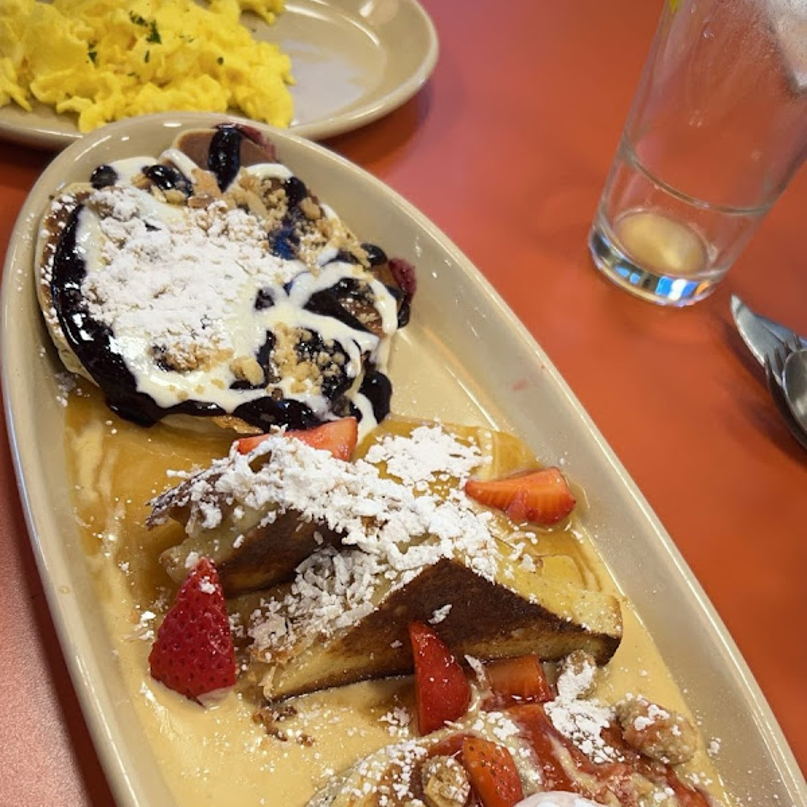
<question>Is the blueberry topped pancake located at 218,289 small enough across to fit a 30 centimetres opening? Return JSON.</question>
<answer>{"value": true}</answer>
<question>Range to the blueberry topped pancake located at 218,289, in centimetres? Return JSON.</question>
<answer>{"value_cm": 48.6}</answer>
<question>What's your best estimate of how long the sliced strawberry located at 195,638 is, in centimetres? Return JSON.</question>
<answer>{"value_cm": 4.2}</answer>
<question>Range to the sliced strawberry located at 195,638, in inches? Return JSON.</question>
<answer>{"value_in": 15.4}</answer>
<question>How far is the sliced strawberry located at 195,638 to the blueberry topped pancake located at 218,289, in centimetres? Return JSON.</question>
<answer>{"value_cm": 14.5}</answer>
